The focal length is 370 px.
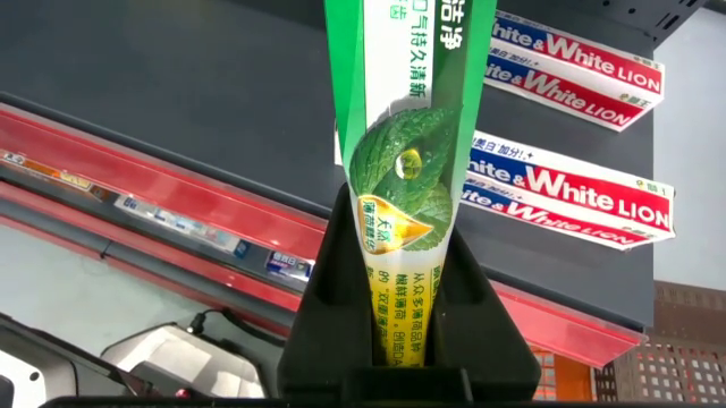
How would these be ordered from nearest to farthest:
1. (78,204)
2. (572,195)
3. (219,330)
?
(572,195) < (78,204) < (219,330)

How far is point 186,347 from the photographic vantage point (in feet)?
3.183

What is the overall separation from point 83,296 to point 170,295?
0.802ft

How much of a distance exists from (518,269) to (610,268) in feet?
0.219

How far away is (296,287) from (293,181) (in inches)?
14.47

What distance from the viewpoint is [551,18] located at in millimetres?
341

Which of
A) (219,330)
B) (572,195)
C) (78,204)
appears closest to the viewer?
(572,195)

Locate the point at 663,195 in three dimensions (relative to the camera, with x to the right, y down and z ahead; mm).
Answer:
(183, -6, 223)

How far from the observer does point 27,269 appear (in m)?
1.057

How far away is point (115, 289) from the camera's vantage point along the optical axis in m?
1.046

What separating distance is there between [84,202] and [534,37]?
72.4 centimetres

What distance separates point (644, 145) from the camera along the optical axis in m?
0.290

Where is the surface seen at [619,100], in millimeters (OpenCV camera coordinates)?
(190, -76, 270)

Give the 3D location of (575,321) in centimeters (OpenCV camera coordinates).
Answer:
(13.8, 7.5, 23.7)

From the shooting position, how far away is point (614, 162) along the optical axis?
280mm

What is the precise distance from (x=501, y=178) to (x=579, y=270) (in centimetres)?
9.4

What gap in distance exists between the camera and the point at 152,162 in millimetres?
258

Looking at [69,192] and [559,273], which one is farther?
[69,192]

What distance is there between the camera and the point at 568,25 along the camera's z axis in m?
0.339

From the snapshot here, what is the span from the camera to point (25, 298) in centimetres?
103.8

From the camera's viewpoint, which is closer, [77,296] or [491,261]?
[491,261]

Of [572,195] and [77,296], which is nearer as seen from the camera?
[572,195]

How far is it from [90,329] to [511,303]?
3.867ft
